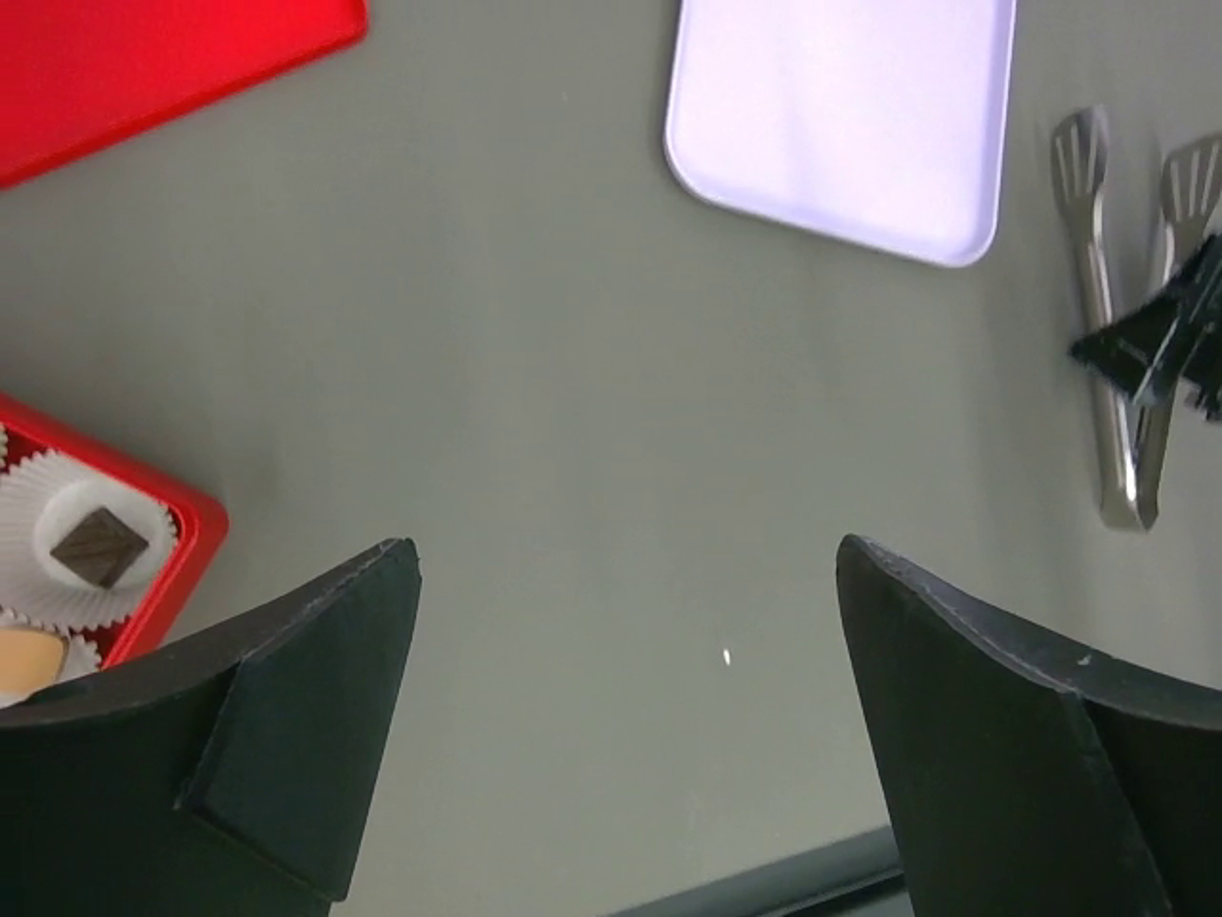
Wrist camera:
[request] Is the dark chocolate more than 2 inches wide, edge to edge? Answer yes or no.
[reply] no
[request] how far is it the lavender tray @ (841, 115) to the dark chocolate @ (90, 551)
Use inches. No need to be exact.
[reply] Estimated: 18 inches.
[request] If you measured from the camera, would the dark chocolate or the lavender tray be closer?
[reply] The dark chocolate is nearer.
